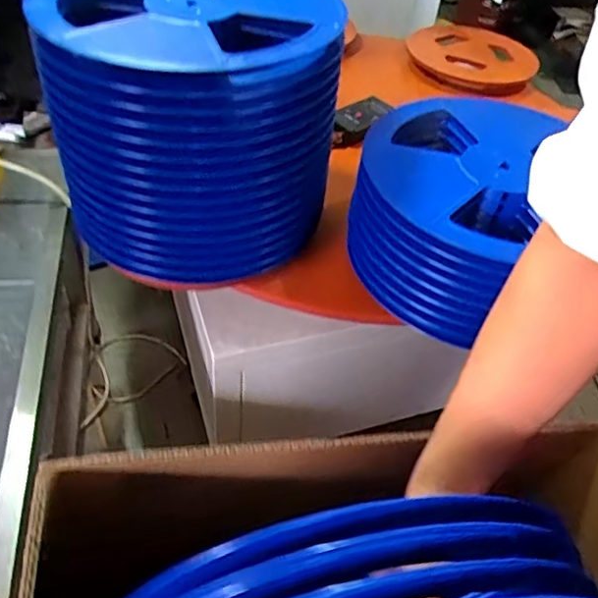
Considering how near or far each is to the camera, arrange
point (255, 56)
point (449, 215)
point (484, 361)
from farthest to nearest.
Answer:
point (449, 215) > point (255, 56) > point (484, 361)

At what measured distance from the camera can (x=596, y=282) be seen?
0.36 metres

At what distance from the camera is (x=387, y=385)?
0.95 meters

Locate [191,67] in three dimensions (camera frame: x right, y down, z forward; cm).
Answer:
(-9.2, -19.9, 49.5)

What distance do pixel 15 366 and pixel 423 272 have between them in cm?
49.4

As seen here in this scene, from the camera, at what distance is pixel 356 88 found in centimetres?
127.3

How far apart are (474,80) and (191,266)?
2.434 feet

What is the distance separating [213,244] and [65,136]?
18.6 centimetres

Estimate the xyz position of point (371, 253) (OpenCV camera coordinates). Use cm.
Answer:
(8.1, -5.1, 65.1)

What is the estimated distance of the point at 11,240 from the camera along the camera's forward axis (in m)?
0.83

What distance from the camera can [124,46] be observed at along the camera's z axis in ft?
1.64

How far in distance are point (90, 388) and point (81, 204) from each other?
2.156ft

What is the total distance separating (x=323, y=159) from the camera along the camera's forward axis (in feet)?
2.18

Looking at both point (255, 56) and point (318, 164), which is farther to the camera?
point (318, 164)

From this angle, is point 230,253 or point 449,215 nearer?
point 449,215

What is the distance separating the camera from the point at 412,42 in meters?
1.18

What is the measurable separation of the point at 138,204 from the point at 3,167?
0.37 meters

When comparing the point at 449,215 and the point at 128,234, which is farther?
the point at 128,234

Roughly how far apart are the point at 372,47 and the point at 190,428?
2.875ft

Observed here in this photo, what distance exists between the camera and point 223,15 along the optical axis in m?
0.59

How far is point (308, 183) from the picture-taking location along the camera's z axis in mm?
659

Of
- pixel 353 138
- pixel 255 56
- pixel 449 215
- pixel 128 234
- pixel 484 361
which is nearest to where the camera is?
pixel 484 361

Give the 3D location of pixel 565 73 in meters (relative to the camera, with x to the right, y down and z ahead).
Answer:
(1.057, -0.897, 2.272)
